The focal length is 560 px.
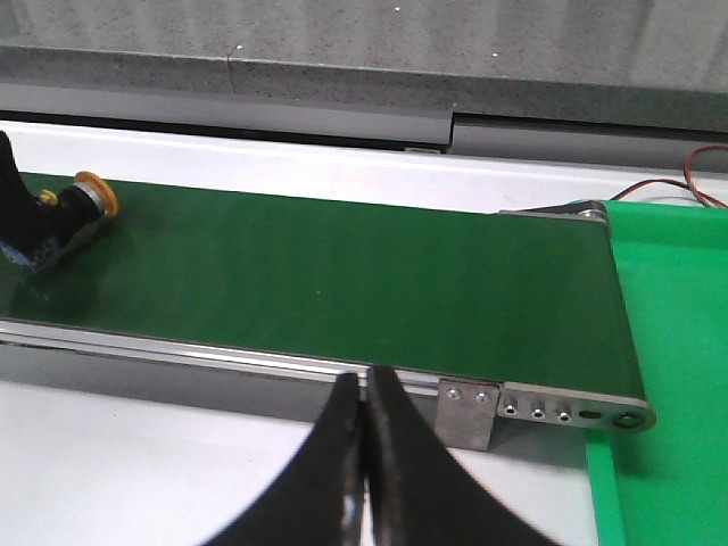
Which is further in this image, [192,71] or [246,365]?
[192,71]

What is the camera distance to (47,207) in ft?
1.105

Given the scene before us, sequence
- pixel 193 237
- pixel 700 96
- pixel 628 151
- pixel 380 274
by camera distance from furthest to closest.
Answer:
pixel 628 151, pixel 700 96, pixel 193 237, pixel 380 274

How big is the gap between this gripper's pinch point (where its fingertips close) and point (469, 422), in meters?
0.207

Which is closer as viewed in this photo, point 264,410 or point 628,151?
point 264,410

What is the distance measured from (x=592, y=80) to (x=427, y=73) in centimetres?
13.7

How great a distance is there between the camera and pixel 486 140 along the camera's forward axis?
0.531m

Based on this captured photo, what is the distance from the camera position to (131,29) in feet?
1.861

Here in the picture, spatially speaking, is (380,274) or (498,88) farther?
(498,88)

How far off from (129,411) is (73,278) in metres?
0.089

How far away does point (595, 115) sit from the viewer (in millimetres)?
480

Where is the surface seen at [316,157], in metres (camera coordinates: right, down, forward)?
(-0.051, -0.102, 0.549)

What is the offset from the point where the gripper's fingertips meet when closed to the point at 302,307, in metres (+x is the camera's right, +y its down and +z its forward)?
(-0.040, -0.004, 0.211)

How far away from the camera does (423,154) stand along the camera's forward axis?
0.549 m

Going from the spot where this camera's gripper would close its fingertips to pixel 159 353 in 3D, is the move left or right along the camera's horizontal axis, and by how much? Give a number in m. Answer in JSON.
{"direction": "left", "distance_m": 0.118}

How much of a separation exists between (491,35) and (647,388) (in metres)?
0.352

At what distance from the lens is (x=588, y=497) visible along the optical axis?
0.307 meters

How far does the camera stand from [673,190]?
48.9 cm

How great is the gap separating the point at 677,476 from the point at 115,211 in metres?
0.385

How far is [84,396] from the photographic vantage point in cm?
36.0

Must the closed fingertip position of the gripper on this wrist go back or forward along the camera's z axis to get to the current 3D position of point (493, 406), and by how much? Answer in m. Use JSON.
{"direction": "forward", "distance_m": 0.177}

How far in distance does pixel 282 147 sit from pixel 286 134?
0.048 feet

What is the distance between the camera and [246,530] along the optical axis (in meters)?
0.064

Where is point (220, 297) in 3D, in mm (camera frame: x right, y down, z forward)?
(-89, 22, 335)

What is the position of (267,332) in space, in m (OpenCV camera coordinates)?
(-0.057, 0.040, 0.316)

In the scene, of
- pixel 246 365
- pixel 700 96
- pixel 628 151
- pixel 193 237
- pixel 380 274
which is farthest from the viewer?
pixel 628 151

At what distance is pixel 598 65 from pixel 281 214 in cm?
31.0
